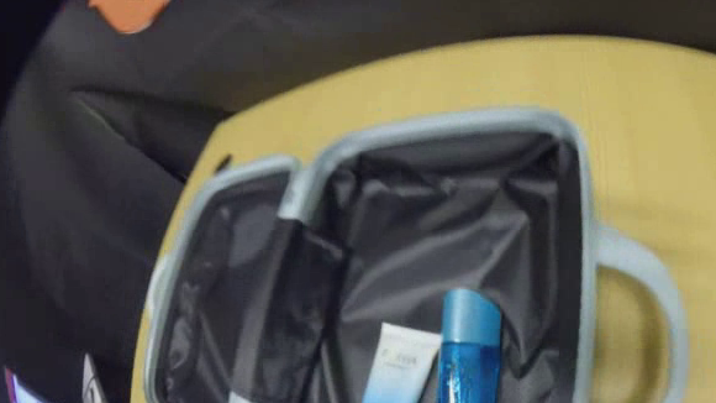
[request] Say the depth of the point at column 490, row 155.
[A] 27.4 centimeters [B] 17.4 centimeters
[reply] [A] 27.4 centimeters
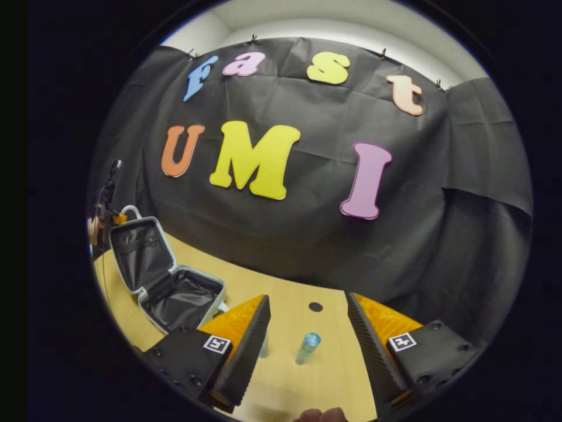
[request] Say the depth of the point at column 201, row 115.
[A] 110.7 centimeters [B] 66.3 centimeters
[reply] [B] 66.3 centimeters
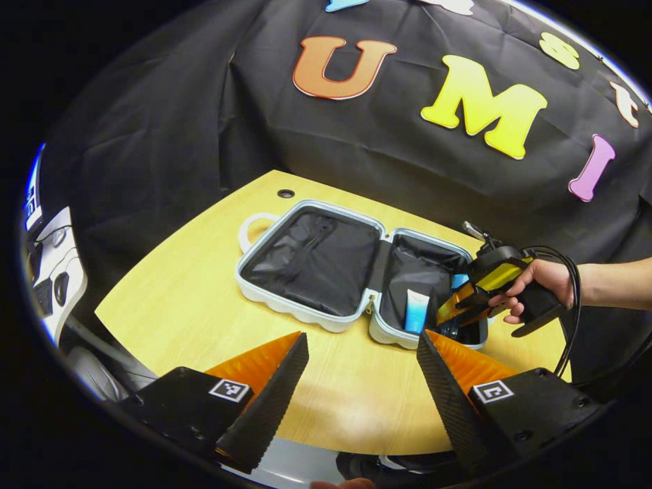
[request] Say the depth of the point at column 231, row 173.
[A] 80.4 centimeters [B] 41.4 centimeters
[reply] [A] 80.4 centimeters
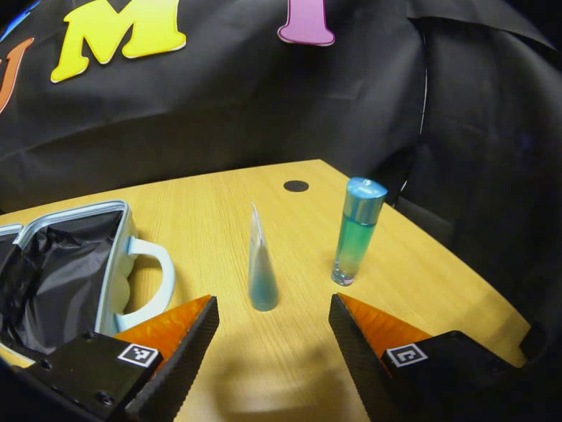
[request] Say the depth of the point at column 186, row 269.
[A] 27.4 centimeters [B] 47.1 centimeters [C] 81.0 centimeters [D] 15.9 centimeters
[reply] [A] 27.4 centimeters
